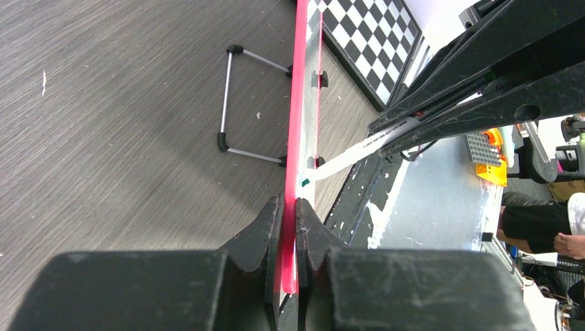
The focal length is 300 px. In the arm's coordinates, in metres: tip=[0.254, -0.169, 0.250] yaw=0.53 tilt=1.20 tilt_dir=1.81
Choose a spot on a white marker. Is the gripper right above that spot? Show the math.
White marker: pixel (366, 147)
Where the gripper would land: (166, 221)
Offset right in the image ≈ 0.053 m
Offset up in the image ≈ 0.036 m
Image right, in the arm's axes = (cos(yaw), sin(yaw)) = (cos(0.53), sin(0.53)) = (0.863, 0.506)
Image up, in the arm's axes = (-sin(yaw), cos(yaw)) = (-0.506, 0.863)
Move = offset right · image right + offset up · image up = 0.053 · (0.863, 0.506) + 0.036 · (-0.506, 0.863) = (0.028, 0.058) m
Goal = tip + move = (0.254, -0.169) + (0.028, 0.058) = (0.282, -0.111) m
Distance to move = √(0.028² + 0.058²) = 0.064 m
Lined up (within 0.02 m)? 0.064 ≥ 0.02, so no
